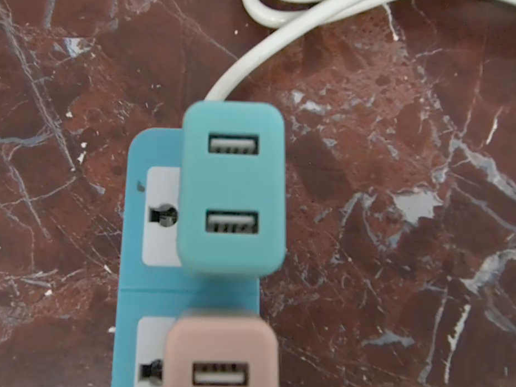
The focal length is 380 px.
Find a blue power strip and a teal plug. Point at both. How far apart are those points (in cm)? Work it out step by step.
Blue power strip: at (159, 291), depth ~ 12.9 cm
Teal plug: at (233, 172), depth ~ 9.1 cm
Gap in the image plane ~ 4.3 cm
Depth gap = 12.9 - 9.1 = 3.8 cm
Total distance = sqrt(gap in the image plane**2 + depth gap**2) = sqrt(4.3**2 + 3.8**2) = 5.7 cm
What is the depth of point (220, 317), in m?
0.085
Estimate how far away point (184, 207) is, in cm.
9.0
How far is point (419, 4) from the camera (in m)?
0.190
